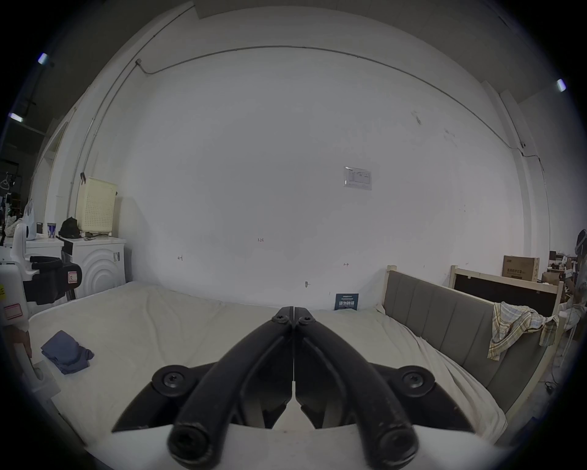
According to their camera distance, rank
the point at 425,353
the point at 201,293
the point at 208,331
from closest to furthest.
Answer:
the point at 425,353
the point at 208,331
the point at 201,293

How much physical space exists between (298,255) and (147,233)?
130.3cm

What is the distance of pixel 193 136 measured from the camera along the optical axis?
3.848 ft

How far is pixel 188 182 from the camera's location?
117.3 cm

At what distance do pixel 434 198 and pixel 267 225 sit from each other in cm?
148.1

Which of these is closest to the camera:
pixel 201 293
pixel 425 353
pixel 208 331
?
pixel 425 353

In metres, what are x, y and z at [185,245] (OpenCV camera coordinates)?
(-0.825, 0.081, 1.166)

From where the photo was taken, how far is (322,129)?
1.20 meters

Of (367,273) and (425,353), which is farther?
(367,273)

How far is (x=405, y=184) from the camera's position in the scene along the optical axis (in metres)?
1.21

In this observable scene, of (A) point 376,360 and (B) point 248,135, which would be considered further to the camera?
(B) point 248,135

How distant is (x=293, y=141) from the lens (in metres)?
1.19

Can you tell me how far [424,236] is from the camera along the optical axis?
3.975ft

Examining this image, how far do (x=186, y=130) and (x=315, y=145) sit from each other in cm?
114.3

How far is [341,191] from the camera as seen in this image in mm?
1201

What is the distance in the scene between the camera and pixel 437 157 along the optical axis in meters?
1.23

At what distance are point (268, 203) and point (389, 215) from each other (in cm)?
92.3

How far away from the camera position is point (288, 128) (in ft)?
3.91

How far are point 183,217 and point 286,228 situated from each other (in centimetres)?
80.9

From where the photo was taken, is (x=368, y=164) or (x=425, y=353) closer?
(x=425, y=353)

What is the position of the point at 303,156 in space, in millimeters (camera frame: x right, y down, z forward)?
(74, -580, 1195)

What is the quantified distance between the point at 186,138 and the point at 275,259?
1288mm

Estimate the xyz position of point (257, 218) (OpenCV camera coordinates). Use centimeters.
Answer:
(-25.1, -11.6, 118.3)
